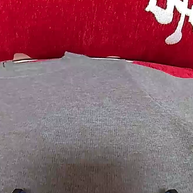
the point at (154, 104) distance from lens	19cm
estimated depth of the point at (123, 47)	34cm
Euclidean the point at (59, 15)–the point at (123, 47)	13cm
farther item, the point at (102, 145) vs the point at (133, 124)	The point at (133, 124)
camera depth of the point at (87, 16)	30cm
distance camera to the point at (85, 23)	31cm
